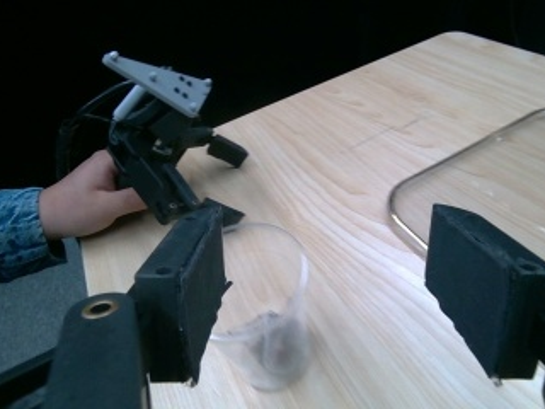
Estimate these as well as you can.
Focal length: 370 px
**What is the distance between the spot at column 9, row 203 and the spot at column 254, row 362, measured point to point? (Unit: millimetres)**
approx. 264 mm

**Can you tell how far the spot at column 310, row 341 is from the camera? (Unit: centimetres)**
approx. 25.4 cm

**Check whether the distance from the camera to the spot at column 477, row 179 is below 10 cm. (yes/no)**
no

